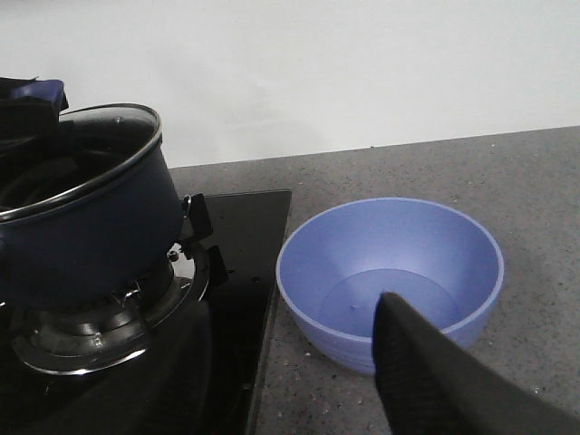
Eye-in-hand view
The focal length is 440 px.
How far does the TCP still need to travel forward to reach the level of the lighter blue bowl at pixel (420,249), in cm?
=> 22.9 centimetres.
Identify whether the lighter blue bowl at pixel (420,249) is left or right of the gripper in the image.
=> Right.
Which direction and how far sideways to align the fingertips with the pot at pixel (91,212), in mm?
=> Left: 132 millimetres.
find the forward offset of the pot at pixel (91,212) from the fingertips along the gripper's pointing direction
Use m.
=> 0.180 metres.
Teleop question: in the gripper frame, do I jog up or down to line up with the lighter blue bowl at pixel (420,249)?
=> Down.
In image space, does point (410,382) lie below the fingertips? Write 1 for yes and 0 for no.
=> 1.
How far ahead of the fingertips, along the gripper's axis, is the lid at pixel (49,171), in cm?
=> 26.0 centimetres.
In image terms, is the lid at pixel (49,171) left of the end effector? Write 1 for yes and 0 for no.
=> 1
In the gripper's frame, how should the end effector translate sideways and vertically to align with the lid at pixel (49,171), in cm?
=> Left: 19.8 centimetres; down: 3.1 centimetres.
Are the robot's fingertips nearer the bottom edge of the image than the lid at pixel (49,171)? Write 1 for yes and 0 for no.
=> 1.
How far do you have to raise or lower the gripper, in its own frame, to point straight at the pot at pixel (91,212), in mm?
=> Down: 36 millimetres.
